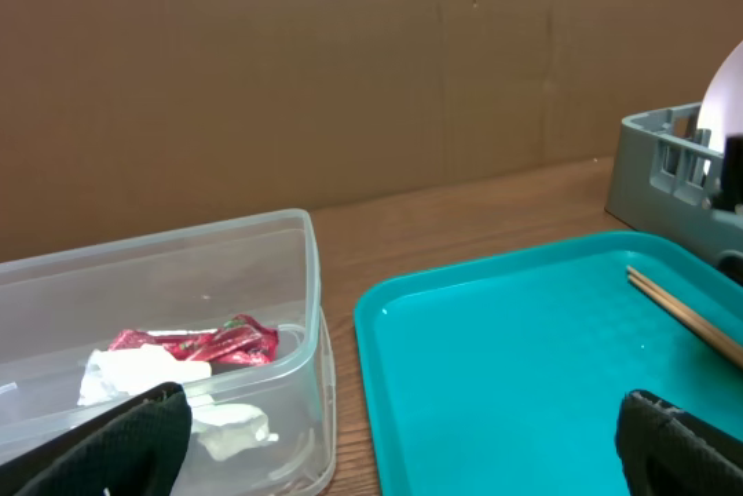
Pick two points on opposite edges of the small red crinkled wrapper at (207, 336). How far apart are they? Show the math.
Actual span ≈ 11.0 cm
Edges: (121, 330), (278, 342)
Span in pixels = sqrt((278 - 121)^2 + (342 - 330)^2) = 157 px
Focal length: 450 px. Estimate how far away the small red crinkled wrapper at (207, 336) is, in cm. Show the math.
Distance = focal length * actual span / span in pixels = 450 * 11.0 / 157 = 31.5 cm
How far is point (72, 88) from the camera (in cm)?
48.8
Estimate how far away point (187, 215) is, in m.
0.583
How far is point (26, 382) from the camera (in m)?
0.355
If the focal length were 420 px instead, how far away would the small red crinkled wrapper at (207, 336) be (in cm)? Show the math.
Distance = focal length * actual span / span in pixels = 420 * 11.0 / 157 = 29.4 cm
